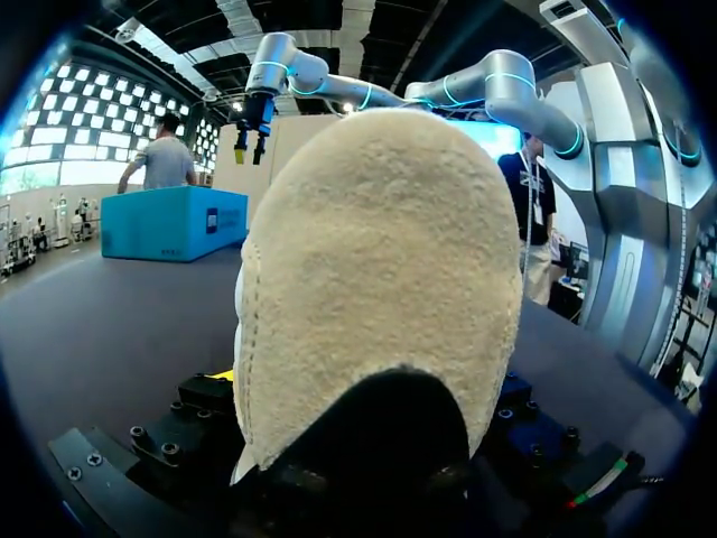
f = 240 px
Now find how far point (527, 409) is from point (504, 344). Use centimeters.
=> Approximately 3.9 cm.
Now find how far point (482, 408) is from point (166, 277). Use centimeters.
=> Approximately 38.8 cm.
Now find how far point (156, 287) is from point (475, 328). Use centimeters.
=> Approximately 34.7 cm.
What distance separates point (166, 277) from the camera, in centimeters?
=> Approximately 27.0 cm.
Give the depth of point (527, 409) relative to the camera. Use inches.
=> Approximately 2.3 in.
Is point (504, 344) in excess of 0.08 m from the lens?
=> No.
